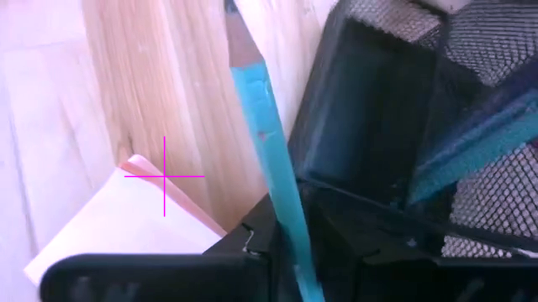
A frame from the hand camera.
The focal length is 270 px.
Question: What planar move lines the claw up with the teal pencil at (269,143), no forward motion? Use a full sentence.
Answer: To point right at the teal pencil at (269,143), I need to shift 1.1 cm left and 3.5 cm up.

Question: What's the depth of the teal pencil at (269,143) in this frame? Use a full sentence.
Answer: Seen from the camera, the teal pencil at (269,143) lies at a depth of 6.4 cm.

